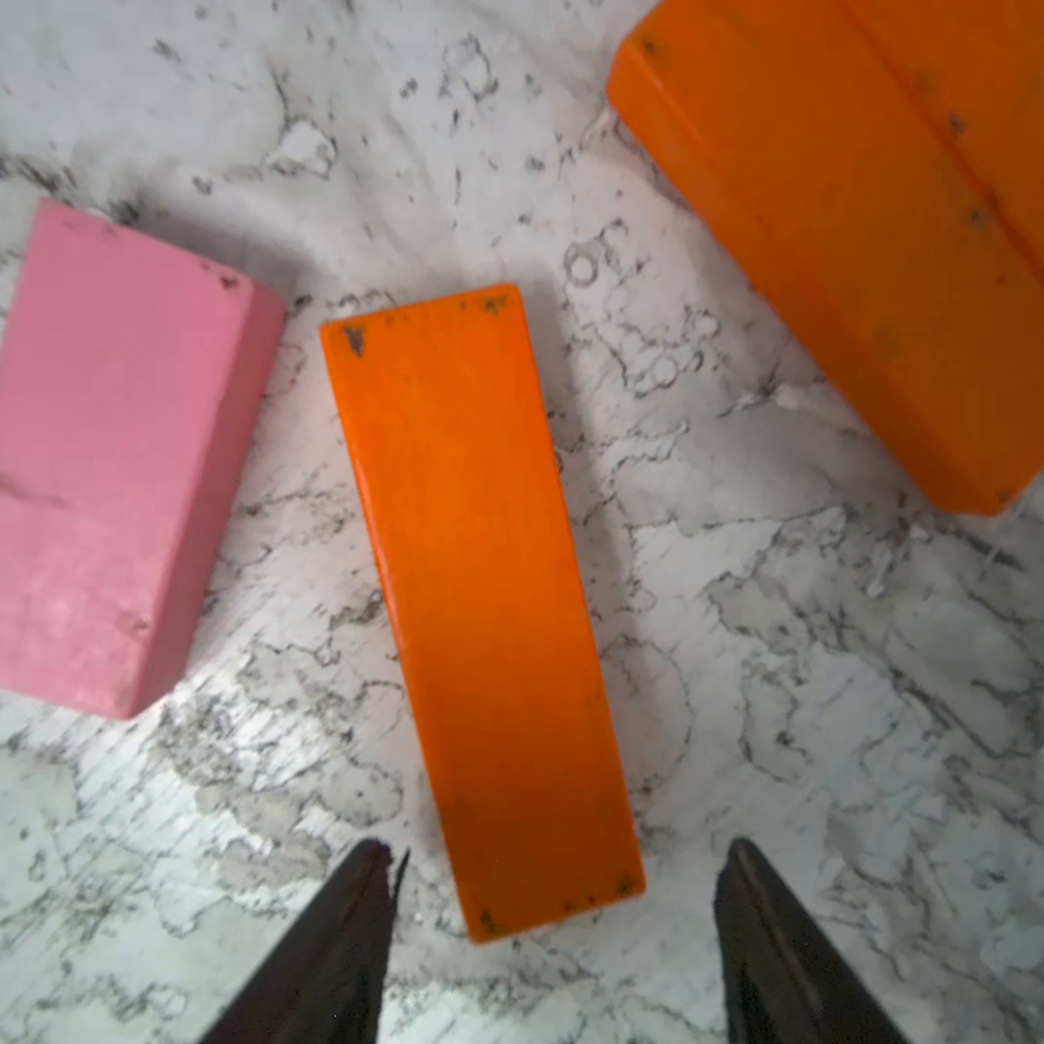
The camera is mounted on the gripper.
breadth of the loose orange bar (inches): 1.1
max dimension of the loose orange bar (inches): 3.5
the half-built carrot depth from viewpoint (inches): 3.8
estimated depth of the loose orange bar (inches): 3.7
